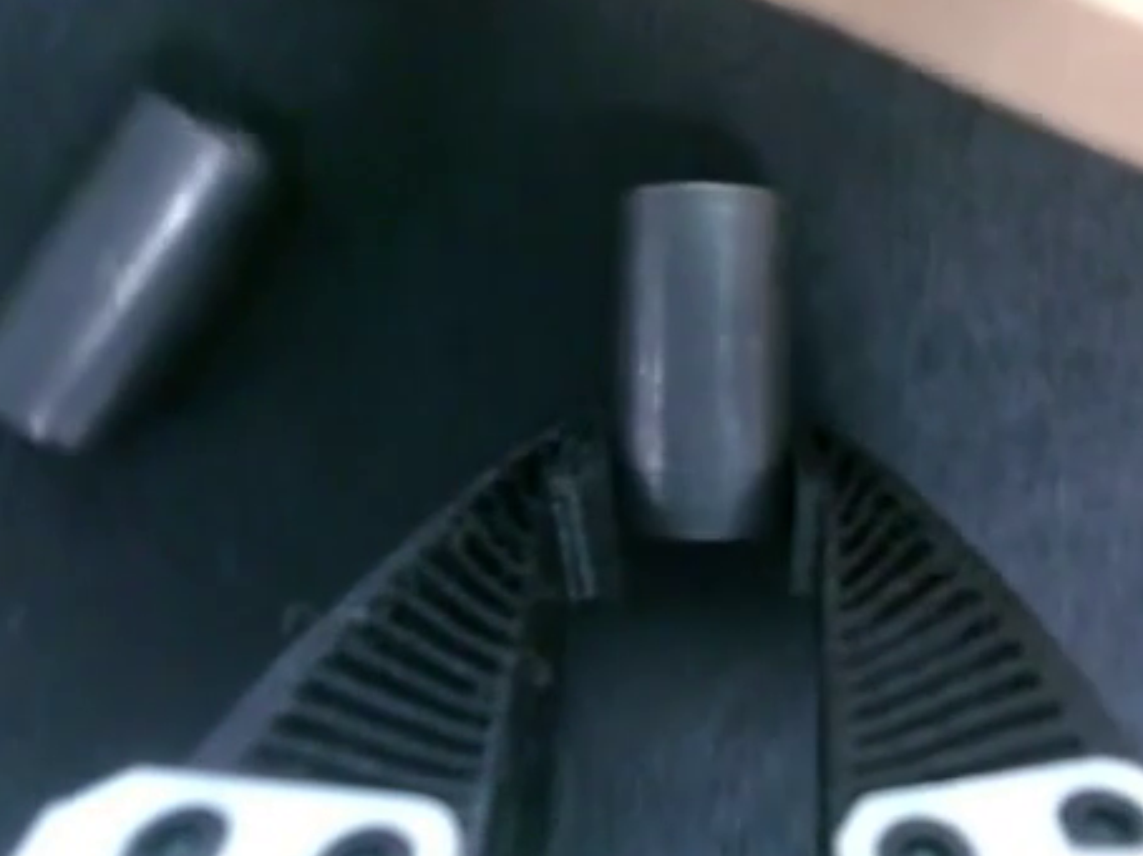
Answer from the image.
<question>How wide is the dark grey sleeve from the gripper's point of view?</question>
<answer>1.9 cm</answer>
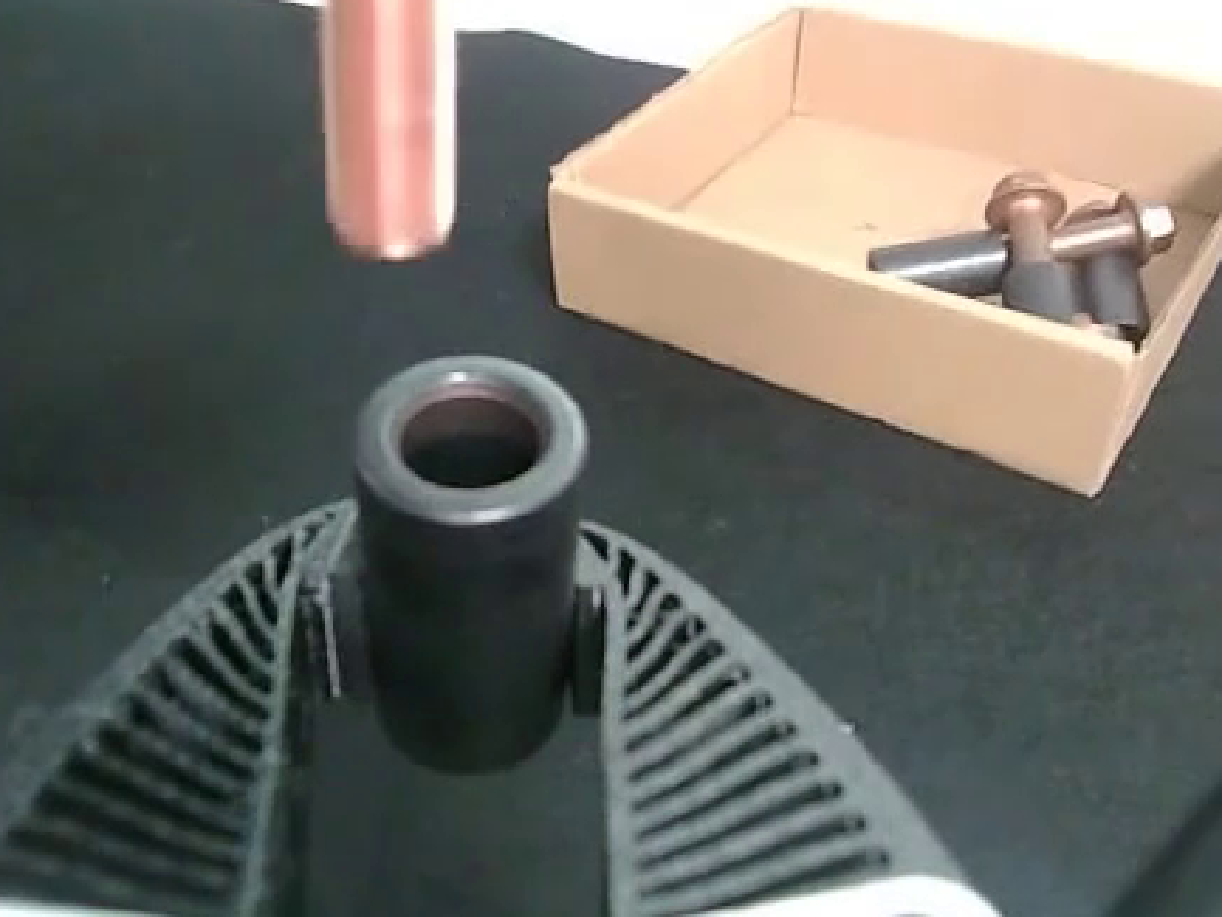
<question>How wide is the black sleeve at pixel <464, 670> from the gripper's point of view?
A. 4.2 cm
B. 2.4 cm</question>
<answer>B</answer>
